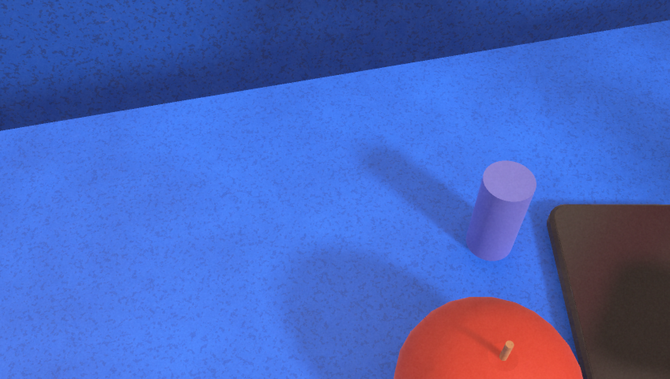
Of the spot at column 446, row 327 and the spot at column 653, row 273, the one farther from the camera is the spot at column 653, row 273.
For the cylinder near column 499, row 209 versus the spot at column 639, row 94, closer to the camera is the cylinder near column 499, row 209.
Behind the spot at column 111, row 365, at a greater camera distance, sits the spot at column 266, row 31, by 46.3 cm.
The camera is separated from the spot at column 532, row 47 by 37.4 cm.
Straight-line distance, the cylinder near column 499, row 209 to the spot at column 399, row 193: 6.8 cm.
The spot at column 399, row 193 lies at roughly 30.7 cm from the camera.
